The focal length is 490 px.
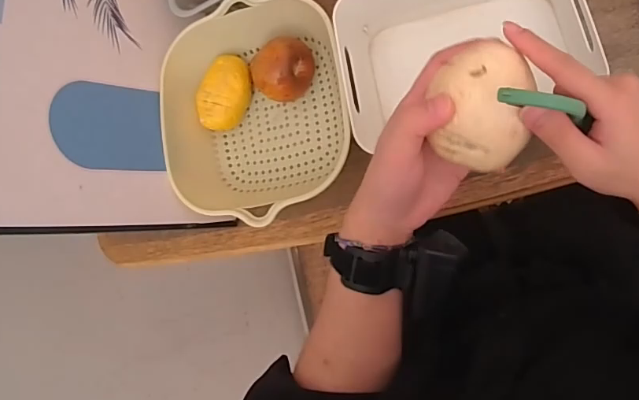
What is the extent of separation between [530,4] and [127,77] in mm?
473

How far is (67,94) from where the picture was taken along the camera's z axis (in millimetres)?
461

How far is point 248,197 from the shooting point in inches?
22.82

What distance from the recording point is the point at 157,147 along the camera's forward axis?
530mm

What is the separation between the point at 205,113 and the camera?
0.563 meters

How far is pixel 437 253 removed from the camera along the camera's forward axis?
342 mm

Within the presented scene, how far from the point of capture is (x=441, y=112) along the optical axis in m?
0.269

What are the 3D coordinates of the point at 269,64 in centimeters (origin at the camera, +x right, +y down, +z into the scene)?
(-5.6, -14.3, 51.0)

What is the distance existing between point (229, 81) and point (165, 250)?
10.08 inches

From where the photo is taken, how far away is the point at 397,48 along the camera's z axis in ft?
1.746

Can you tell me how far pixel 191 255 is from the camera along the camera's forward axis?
0.633 m

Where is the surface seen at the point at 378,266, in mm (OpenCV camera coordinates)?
(41, 49, 354)

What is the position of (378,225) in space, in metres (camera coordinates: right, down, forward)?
(0.041, 0.018, 0.341)

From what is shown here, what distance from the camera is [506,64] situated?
0.264m
